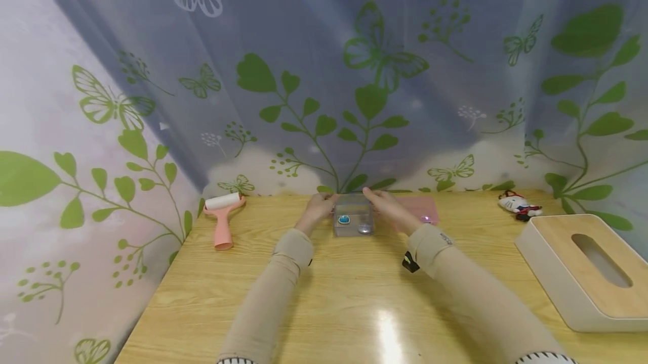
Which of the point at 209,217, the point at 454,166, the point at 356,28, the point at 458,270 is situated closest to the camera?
the point at 458,270

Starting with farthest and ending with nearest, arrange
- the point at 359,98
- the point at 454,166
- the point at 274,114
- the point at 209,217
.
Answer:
1. the point at 209,217
2. the point at 454,166
3. the point at 274,114
4. the point at 359,98

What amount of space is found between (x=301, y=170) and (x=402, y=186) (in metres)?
0.289

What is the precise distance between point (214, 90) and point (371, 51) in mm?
330

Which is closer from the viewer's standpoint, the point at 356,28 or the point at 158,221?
the point at 356,28

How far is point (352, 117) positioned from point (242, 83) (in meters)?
0.237

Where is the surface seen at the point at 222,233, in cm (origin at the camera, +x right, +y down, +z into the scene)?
(-26.7, 15.0, 67.4)

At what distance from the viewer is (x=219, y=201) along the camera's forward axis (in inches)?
29.81

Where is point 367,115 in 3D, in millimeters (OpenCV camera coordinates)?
(91, -157, 539)

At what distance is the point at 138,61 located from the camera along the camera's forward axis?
522 millimetres

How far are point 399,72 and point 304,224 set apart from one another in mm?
380

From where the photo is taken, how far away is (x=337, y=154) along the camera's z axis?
636 millimetres

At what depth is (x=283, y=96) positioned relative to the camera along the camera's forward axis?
527 mm

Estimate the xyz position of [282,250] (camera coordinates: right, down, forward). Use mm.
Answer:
(-77, 139, 468)

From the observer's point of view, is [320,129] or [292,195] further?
[292,195]

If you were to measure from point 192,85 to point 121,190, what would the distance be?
0.935ft

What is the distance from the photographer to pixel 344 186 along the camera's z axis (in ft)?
2.438

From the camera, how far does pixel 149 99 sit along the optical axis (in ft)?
1.933

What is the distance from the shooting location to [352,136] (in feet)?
1.925

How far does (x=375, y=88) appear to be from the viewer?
19.56 inches

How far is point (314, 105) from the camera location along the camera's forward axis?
53.4 centimetres

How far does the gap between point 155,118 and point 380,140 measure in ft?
1.806

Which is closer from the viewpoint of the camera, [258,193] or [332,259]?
[332,259]
